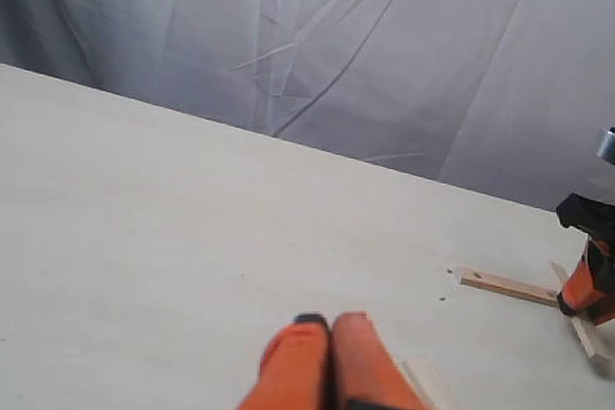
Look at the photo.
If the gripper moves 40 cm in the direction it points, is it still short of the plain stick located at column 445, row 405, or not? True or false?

False.

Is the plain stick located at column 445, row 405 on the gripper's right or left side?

Right.

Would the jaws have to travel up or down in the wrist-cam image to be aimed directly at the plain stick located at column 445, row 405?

Down.

